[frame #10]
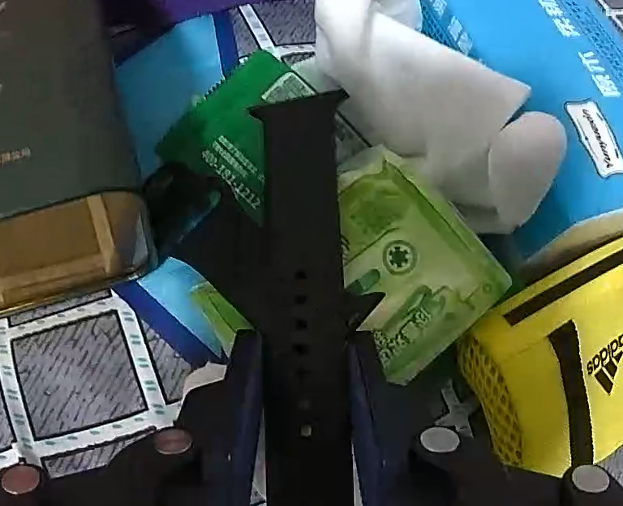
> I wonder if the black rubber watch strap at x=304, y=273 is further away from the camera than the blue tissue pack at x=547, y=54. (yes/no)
No.
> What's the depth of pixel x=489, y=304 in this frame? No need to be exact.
Its depth is about 131mm.
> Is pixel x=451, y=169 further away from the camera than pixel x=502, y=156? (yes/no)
Yes.
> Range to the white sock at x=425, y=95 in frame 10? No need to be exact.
138mm, roughly.
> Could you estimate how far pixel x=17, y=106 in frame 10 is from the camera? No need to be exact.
About 101mm from the camera.
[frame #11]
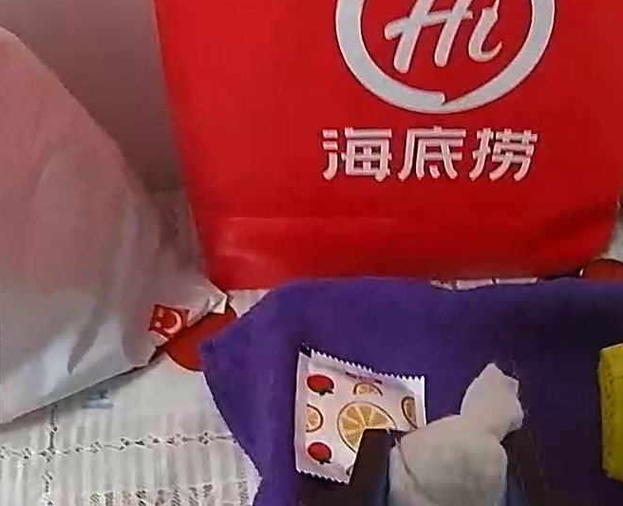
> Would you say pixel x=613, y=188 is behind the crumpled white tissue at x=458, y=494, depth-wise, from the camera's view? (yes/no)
Yes.
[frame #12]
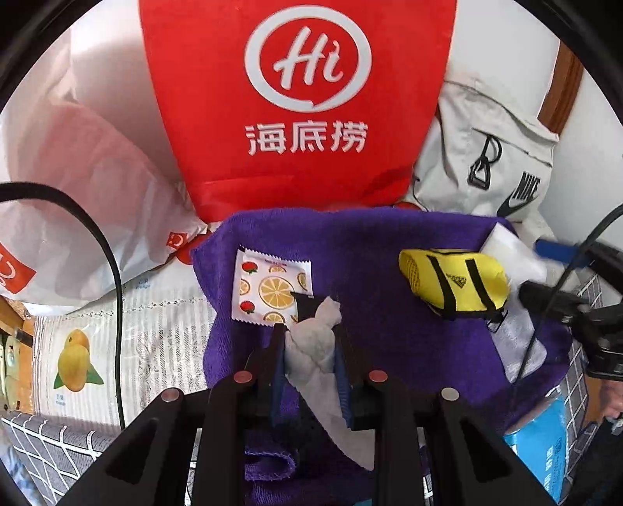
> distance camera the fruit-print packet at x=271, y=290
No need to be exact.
It's about 175mm away.
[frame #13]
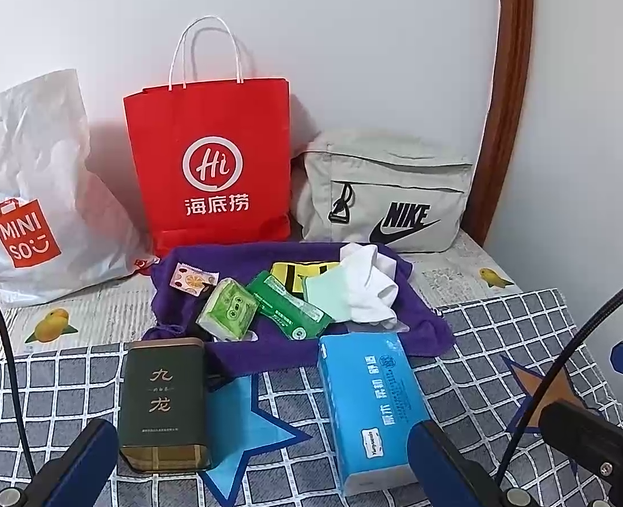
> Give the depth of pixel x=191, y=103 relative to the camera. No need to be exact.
Estimated at 432mm.
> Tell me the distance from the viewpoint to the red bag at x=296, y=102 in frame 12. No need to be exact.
Its depth is about 141mm.
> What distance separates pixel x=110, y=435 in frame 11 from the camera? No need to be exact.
262mm or so.
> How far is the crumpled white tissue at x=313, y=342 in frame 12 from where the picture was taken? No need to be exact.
Somewhere near 114mm.
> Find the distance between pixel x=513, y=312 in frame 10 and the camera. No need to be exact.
I'd estimate 141mm.
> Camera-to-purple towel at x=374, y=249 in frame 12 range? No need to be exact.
The camera is 216mm from the purple towel at x=374, y=249 in frame 12.
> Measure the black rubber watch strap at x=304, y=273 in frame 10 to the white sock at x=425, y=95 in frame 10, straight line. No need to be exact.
64mm or so.
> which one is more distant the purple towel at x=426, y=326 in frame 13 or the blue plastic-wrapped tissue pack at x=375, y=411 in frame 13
The purple towel is farther.
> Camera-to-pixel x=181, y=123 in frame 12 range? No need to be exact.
The camera is 139mm from pixel x=181, y=123 in frame 12.
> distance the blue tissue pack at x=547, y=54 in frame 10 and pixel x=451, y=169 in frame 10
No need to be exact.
Just about 60mm.
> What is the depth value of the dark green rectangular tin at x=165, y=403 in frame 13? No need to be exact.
Looks like 260mm.
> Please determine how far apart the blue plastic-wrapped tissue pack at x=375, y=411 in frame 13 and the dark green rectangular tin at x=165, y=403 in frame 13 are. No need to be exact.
That's roughly 186mm.
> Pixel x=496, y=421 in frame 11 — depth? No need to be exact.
Roughly 116mm from the viewpoint.
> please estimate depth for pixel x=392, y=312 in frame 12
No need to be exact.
Close to 188mm.
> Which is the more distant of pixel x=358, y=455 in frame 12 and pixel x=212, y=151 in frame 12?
It's pixel x=212, y=151 in frame 12.
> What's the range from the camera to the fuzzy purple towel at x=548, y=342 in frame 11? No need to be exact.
274mm.
